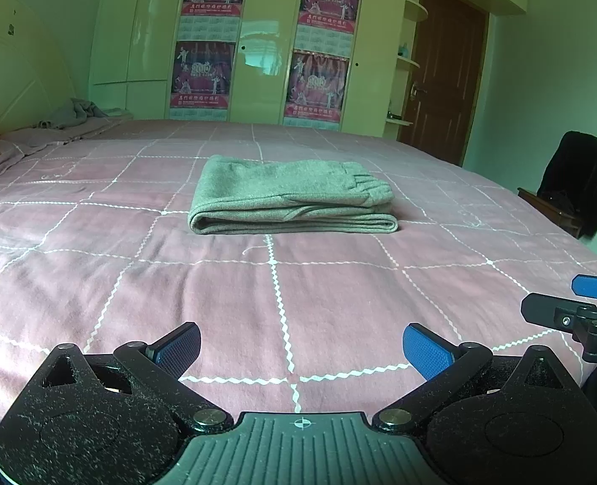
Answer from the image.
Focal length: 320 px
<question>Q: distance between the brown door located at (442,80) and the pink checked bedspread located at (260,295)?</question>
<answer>around 302.0 centimeters</answer>
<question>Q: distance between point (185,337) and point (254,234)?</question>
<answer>around 25.8 centimeters</answer>
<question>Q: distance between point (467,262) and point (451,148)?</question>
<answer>around 295.1 centimeters</answer>
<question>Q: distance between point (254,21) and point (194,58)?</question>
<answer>around 45.0 centimeters</answer>
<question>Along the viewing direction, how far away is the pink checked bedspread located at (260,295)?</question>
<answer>around 25.8 centimeters</answer>
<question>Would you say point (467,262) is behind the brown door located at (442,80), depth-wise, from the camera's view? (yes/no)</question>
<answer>no</answer>
